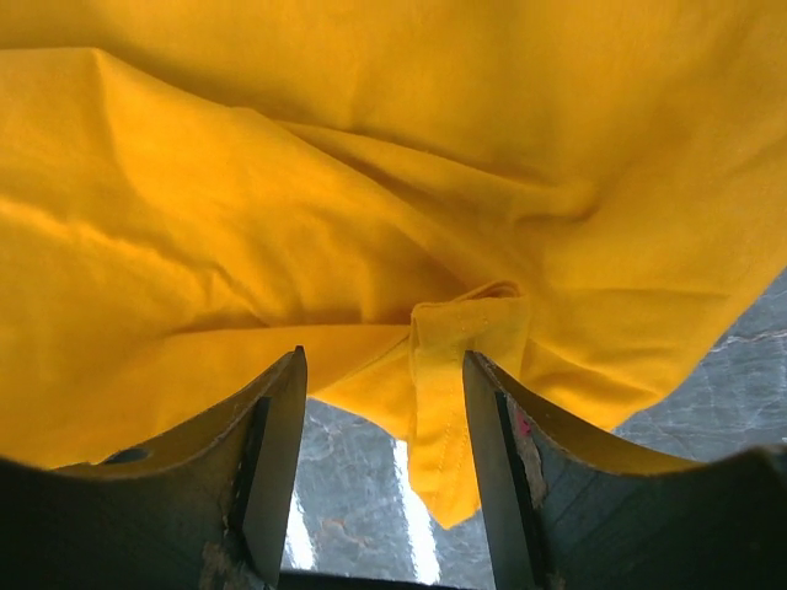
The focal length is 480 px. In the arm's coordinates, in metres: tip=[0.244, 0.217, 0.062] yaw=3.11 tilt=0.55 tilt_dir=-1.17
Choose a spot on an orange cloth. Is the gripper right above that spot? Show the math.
Orange cloth: pixel (389, 187)
Where the gripper would land: (414, 308)
Offset right in the image ≈ -0.010 m
Offset up in the image ≈ 0.047 m
Image right, in the arm's axes = (cos(yaw), sin(yaw)) = (cos(3.11), sin(3.11)) = (-1.000, 0.032)
Image up, in the arm's axes = (-sin(yaw), cos(yaw)) = (-0.032, -1.000)
Move = offset right × image right + offset up × image up = -0.010 × (-1.000, 0.032) + 0.047 × (-0.032, -1.000) = (0.008, -0.047) m
Target = tip + move = (0.244, 0.217) + (0.008, -0.047) = (0.252, 0.170) m
Length of the move = √(0.008² + (-0.047)²) = 0.048 m
Lined up (within 0.02 m)? 0.048 ≥ 0.02, so no
